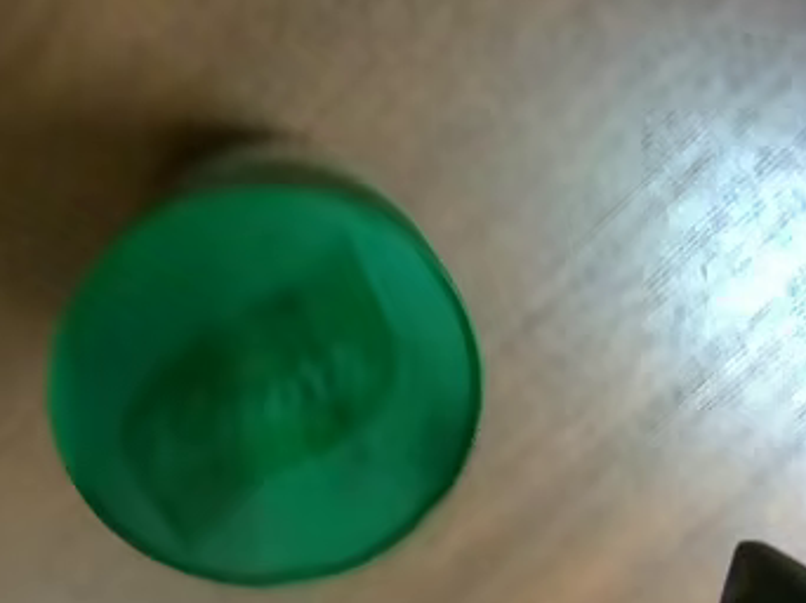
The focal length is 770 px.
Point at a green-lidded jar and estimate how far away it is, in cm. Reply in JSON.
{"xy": [262, 392], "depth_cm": 11.4}
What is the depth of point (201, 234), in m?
0.107
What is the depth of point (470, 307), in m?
0.202
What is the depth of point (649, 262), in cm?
20.1
